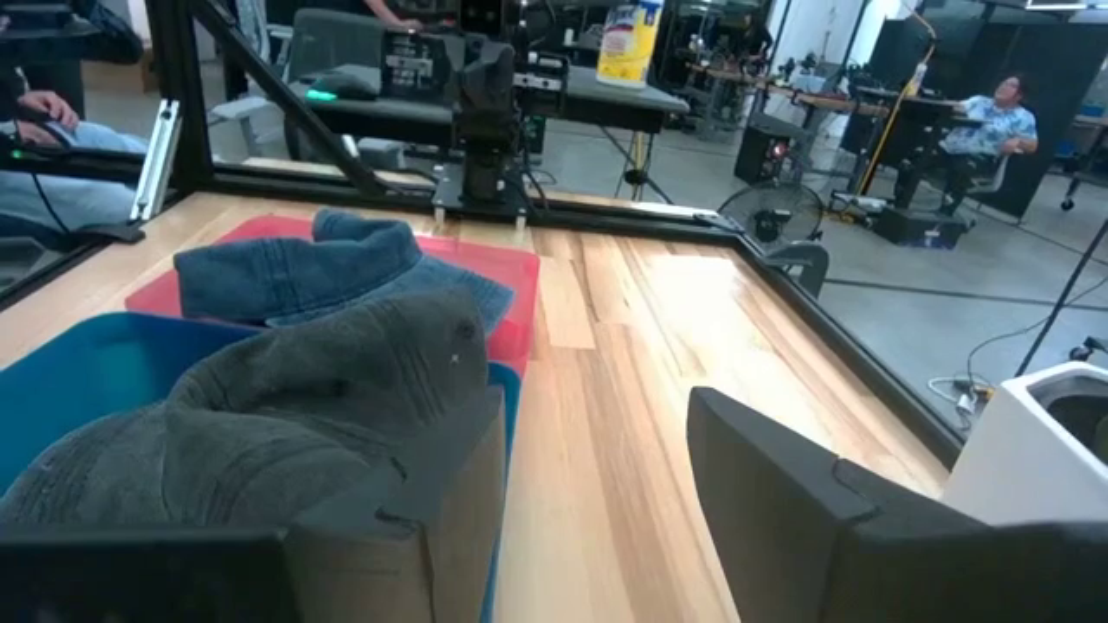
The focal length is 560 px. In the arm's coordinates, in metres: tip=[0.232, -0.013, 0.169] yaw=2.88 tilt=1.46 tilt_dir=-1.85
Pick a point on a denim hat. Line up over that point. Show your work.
Denim hat: at (329, 276)
Going straight down, the gripper lands: below the image
Gap right in the image ≈ -0.141 m
Gap up in the image ≈ 0.245 m
Image right, in the arm's axes = (cos(yaw), sin(yaw)) = (cos(2.88), sin(2.88)) = (-0.966, 0.259)
Image up, in the arm's axes = (-sin(yaw), cos(yaw)) = (-0.259, -0.966)
Move = gap right × image right + gap up × image up = -0.141 × (-0.966, 0.259) + 0.245 × (-0.259, -0.966) = (0.073, -0.273) m
Goal = tip + move = (0.232, -0.013) + (0.073, -0.273) = (0.305, -0.286) m
Distance to move = √(0.073² + (-0.273)²) = 0.283 m
Lined up to begin with (within 0.02 m)? 0.283 ≥ 0.02, so no
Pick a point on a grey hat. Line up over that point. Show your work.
Grey hat: at (296, 407)
Going straight down, the gripper lands: below the image
Gap right in the image ≈ -0.114 m
Gap up in the image ≈ 0.123 m
Image right, in the arm's axes = (cos(yaw), sin(yaw)) = (cos(2.88), sin(2.88)) = (-0.966, 0.259)
Image up, in the arm's axes = (-sin(yaw), cos(yaw)) = (-0.259, -0.966)
Move = gap right × image right + gap up × image up = -0.114 × (-0.966, 0.259) + 0.123 × (-0.259, -0.966) = (0.078, -0.148) m
Goal = tip + move = (0.232, -0.013) + (0.078, -0.148) = (0.310, -0.161) m
Distance to move = √(0.078² + (-0.148)²) = 0.167 m
Lined up to begin with (within 0.02 m)? 0.167 ≥ 0.02, so no
